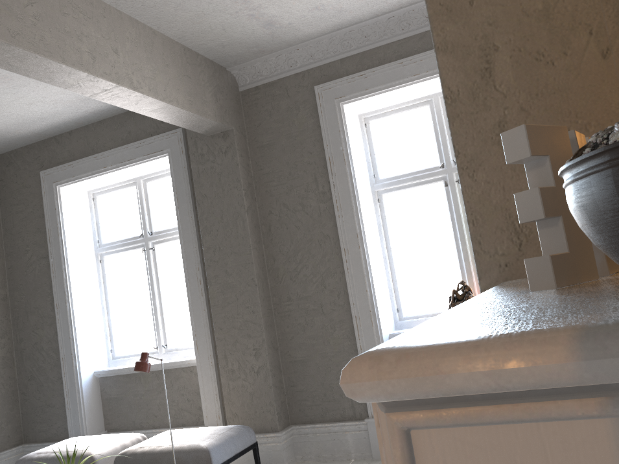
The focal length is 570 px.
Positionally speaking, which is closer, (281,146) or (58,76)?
(58,76)

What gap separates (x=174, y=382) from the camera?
215 inches

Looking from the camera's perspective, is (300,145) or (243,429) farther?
(300,145)

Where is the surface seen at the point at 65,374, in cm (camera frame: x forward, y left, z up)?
(568, 237, -139)

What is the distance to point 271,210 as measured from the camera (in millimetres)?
4838

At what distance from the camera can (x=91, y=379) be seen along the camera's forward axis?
574cm

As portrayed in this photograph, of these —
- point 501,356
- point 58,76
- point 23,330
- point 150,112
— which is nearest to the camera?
point 501,356

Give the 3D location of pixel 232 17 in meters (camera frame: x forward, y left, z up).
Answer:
(4.01, 0.54, 1.50)

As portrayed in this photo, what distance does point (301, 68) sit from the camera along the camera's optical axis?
4.76m

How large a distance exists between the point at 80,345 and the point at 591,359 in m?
6.06

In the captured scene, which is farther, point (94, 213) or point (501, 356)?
point (94, 213)

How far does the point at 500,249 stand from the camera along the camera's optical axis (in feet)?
2.80

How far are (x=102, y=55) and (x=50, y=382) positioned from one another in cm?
370

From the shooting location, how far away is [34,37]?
3027 millimetres

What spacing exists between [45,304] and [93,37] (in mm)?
3364

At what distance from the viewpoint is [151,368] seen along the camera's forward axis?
18.0 ft

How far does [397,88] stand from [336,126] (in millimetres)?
567

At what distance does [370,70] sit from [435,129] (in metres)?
0.73

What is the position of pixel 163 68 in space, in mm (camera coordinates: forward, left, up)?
(4035, 1019, 1145)

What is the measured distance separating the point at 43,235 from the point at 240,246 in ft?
8.01

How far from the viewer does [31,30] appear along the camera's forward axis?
3.02 meters

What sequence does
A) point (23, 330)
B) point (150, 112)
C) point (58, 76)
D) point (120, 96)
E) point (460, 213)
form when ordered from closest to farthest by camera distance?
point (58, 76) < point (120, 96) < point (150, 112) < point (460, 213) < point (23, 330)

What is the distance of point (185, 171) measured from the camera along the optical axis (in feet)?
17.0
